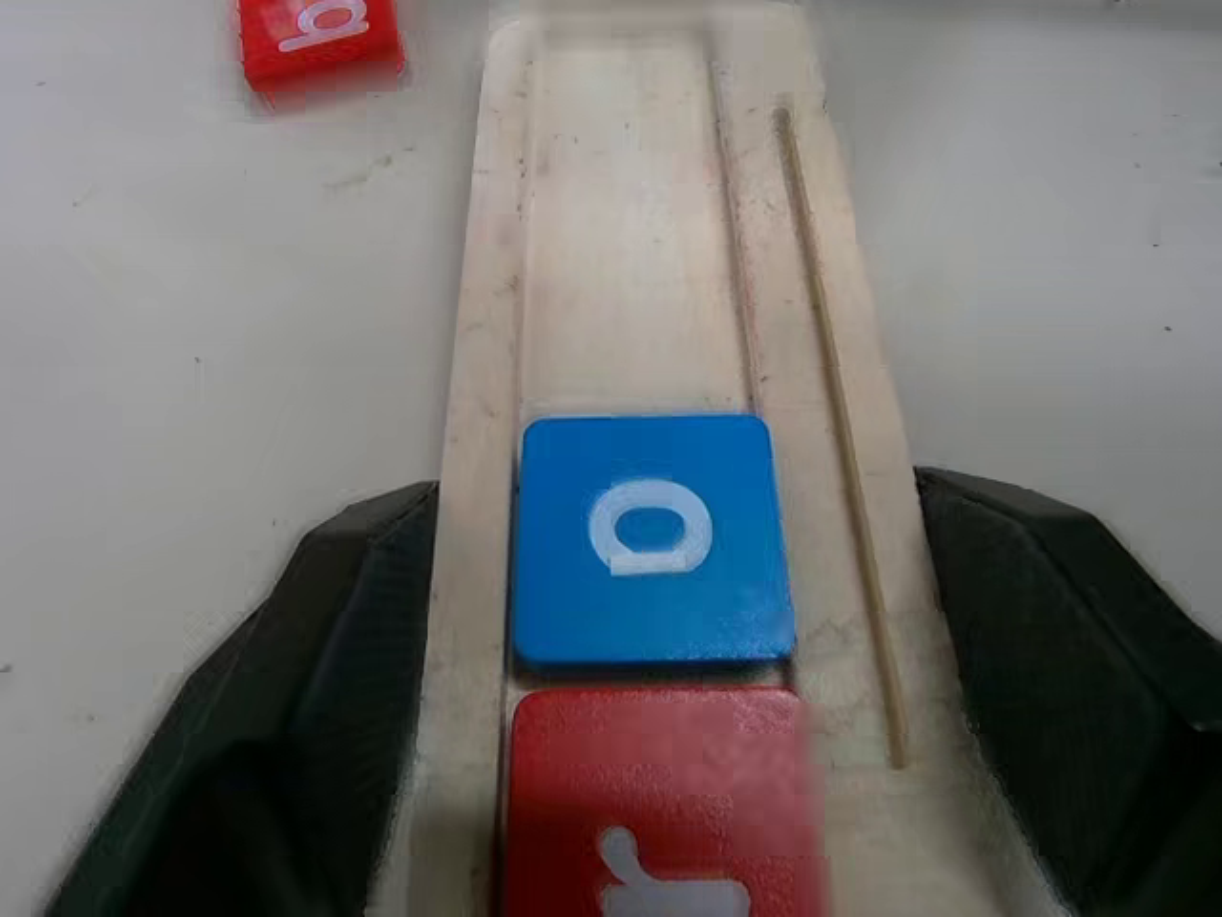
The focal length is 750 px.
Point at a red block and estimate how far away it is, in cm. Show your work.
Pixel: (663, 801)
Edge pixels: (508, 802), (816, 802)
Apparent span = 816 - 508 = 308 px
True span ≈ 3.2 cm
Depth = focal length * true span / apparent span = 750 * 3.2 / 308 = 7.8 cm
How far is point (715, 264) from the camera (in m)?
0.12
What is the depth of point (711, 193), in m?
0.13
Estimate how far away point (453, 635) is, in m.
0.09
